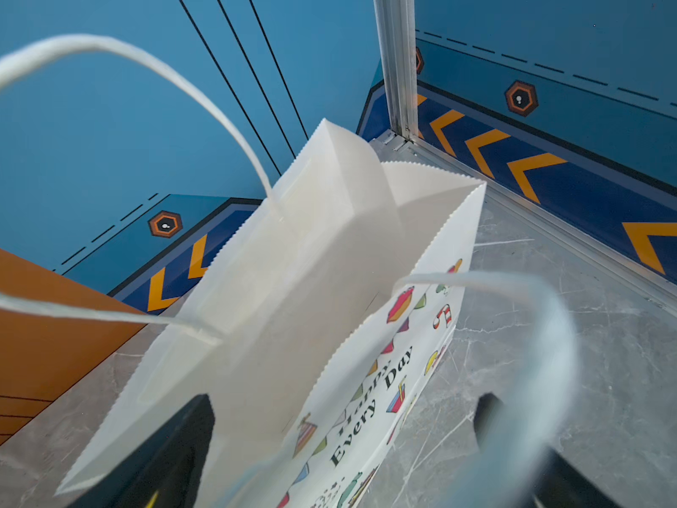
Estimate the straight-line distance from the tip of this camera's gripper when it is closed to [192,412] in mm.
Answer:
45

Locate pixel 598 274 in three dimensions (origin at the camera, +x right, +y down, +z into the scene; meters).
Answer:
(0.321, 0.023, 0.348)

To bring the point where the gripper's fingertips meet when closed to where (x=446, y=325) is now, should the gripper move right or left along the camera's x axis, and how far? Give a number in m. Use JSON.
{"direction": "right", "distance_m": 0.091}

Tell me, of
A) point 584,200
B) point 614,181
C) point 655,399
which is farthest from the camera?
point 584,200

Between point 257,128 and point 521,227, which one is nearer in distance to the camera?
point 521,227

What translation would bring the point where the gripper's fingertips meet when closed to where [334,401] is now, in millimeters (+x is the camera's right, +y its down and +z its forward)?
(-2, 19, 43)

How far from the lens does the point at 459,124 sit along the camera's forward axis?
0.487 metres

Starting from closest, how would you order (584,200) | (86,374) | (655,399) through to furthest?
(655,399)
(584,200)
(86,374)

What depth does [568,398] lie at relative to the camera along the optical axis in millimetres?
301

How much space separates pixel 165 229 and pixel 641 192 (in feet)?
2.070

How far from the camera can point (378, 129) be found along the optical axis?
0.582m

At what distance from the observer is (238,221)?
51.2cm

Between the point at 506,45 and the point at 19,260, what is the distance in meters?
0.650

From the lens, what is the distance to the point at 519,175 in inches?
17.76

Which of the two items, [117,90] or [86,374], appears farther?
[86,374]

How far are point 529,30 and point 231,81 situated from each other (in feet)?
1.200

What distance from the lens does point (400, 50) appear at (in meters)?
0.463

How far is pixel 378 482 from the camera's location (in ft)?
1.023

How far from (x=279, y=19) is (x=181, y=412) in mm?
433

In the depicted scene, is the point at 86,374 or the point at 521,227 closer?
the point at 521,227

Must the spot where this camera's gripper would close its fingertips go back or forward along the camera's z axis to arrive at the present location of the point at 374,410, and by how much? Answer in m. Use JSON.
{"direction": "forward", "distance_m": 0.096}

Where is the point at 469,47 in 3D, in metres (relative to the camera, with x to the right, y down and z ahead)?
(0.182, -0.268, 0.385)

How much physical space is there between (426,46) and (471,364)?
1.448 ft

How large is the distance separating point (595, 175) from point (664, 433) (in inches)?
10.54

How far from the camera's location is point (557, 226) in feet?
1.322

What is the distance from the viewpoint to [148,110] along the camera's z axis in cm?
34.2

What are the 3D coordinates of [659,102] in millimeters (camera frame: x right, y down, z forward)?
(308, -137, 266)
